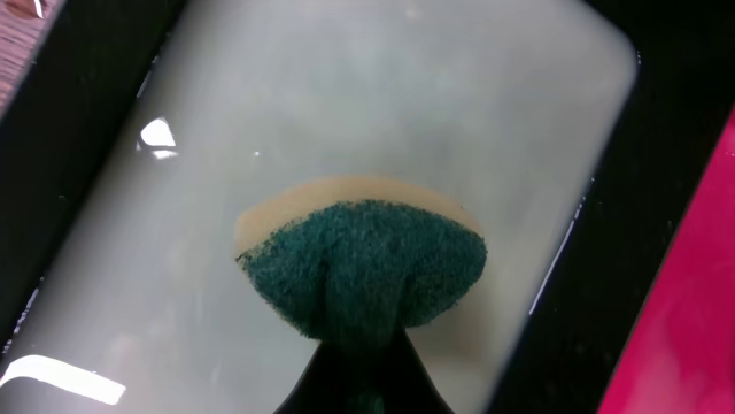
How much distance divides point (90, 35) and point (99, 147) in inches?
1.43

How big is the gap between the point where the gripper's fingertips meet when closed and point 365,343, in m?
0.018

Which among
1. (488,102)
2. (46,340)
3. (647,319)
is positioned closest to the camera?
(46,340)

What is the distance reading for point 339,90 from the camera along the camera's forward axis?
0.136m

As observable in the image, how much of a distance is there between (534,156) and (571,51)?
0.157 ft

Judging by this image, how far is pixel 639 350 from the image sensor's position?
0.180 metres

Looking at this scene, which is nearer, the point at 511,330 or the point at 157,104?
the point at 157,104

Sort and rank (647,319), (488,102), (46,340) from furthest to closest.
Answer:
(647,319), (488,102), (46,340)

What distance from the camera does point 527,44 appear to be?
15.2 cm

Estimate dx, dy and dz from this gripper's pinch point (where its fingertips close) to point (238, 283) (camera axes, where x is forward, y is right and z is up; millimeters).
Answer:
(37, -45, 7)

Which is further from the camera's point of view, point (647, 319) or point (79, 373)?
point (647, 319)

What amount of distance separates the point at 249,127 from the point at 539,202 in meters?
0.121

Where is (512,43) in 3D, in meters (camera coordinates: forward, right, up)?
(0.151, 0.059, 0.067)

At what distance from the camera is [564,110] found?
6.24 inches

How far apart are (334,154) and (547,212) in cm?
9.5

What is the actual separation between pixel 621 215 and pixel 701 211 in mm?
75

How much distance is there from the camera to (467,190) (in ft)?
0.494

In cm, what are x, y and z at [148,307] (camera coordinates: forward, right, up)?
(12.6, -7.5, -3.4)

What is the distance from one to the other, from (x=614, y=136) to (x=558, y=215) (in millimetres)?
43

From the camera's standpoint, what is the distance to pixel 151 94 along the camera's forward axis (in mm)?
121

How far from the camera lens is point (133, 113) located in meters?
0.120

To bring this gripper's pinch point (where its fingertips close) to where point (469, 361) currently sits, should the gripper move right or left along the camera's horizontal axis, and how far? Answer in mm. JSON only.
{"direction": "right", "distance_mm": 43}

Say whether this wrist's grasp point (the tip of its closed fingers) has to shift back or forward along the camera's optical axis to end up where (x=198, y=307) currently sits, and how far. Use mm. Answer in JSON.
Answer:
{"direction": "forward", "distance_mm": 34}

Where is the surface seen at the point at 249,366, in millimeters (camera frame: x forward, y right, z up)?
(135, -43, -58)

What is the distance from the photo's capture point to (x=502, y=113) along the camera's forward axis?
15.2 centimetres

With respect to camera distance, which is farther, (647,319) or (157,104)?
(647,319)

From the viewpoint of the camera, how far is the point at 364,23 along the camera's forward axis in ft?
0.447
